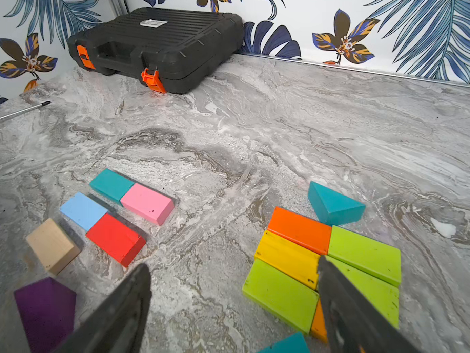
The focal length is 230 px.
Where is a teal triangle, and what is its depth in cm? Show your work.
Position in the image: (334, 206)
Edge pixels: (325, 223), (338, 193)
Apparent size = √((338 - 325)² + (223 - 193)²) = 33 px
Real size ≈ 3.4 cm
Depth = focal length · real size / apparent size = 230 · 3.4 / 33 = 23.7 cm
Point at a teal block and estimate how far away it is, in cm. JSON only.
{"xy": [109, 183], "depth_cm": 30.0}
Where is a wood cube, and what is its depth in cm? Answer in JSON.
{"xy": [52, 244], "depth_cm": 25.0}
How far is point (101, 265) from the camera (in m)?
0.242
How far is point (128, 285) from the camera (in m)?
0.079
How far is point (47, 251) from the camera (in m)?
0.246
